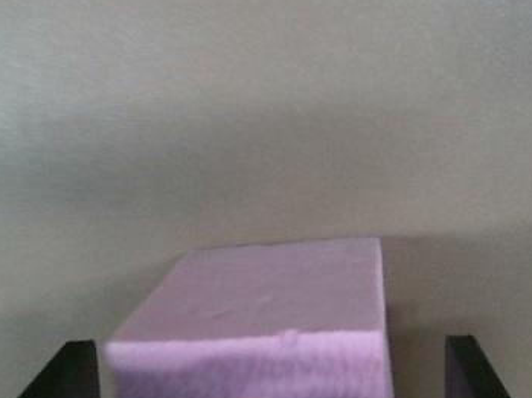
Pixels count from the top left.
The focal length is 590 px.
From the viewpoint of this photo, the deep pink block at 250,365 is 12 cm away.
